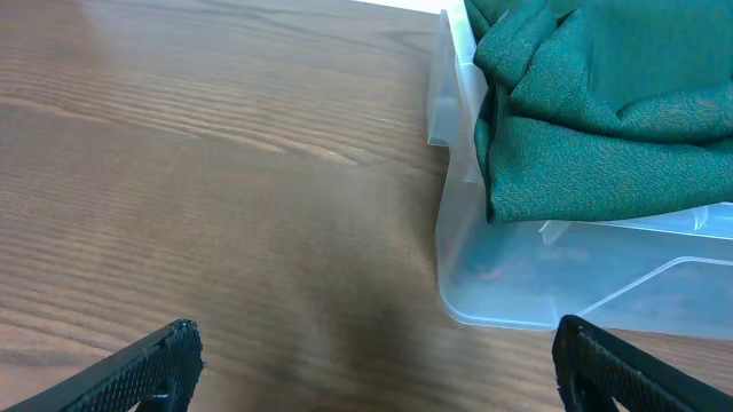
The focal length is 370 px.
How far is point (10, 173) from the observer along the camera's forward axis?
0.28 metres

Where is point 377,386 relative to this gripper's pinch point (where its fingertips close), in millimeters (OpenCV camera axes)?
(5, 65, 110)

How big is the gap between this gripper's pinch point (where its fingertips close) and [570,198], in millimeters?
70

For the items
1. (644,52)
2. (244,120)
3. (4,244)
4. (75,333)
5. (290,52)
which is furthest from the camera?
(290,52)

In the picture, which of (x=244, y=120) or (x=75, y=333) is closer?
(x=75, y=333)

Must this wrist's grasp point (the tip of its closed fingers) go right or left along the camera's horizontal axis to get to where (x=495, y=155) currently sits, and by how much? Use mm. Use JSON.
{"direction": "right", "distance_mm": 40}

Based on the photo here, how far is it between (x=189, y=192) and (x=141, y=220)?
38 millimetres

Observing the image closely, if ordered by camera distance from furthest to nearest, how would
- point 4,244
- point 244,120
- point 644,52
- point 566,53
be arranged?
point 244,120 > point 4,244 > point 644,52 > point 566,53

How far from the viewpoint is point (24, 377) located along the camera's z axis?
190mm

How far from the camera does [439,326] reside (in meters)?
0.23

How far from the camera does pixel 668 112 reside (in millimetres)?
107

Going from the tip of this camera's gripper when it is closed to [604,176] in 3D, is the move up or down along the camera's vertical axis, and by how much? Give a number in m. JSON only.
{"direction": "up", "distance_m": 0.042}

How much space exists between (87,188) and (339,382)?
233 millimetres

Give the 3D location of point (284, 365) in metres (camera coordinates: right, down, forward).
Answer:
(-0.047, 0.089, 0.207)

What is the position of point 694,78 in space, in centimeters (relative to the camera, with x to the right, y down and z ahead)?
(15.4, -6.1, 17.5)

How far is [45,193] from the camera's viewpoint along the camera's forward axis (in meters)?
0.27

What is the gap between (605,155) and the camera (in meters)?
0.10

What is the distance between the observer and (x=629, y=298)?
0.21 m

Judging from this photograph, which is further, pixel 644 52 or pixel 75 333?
pixel 75 333

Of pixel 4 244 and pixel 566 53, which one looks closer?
pixel 566 53

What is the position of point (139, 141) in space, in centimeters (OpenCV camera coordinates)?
(-19.3, -5.5, 31.0)

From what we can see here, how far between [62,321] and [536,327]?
28.4 centimetres

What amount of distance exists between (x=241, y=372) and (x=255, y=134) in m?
0.20

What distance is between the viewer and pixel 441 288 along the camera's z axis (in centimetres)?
24.3

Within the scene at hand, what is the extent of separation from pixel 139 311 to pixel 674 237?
0.28 metres

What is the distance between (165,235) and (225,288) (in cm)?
6.2

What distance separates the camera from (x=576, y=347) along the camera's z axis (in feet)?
0.26
